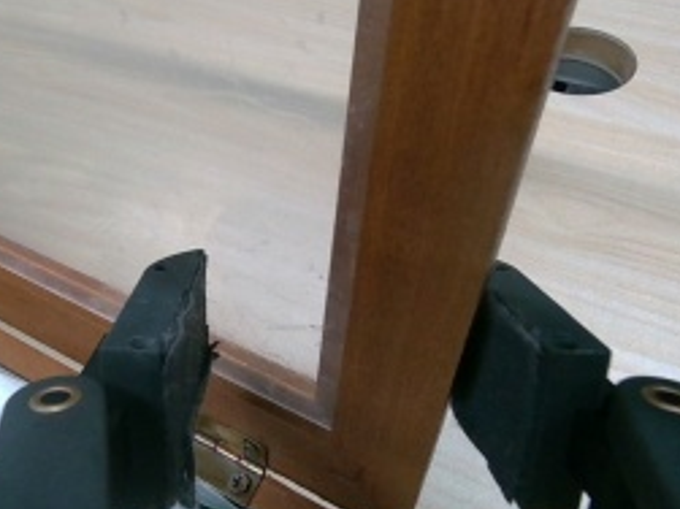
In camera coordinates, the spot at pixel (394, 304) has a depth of 8.0 cm.
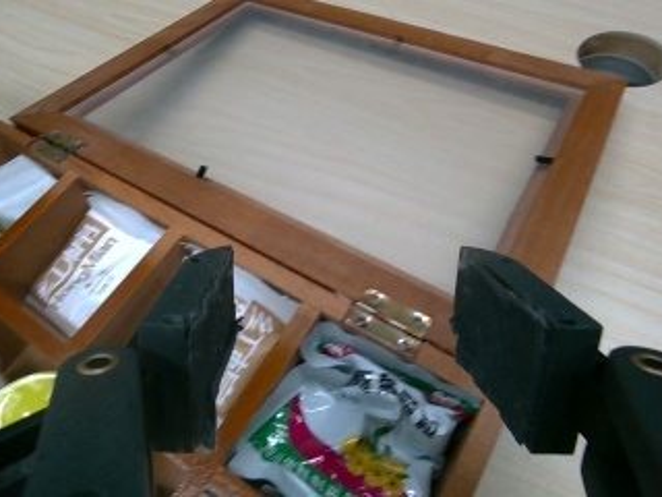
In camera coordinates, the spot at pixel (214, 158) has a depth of 25.7 cm.
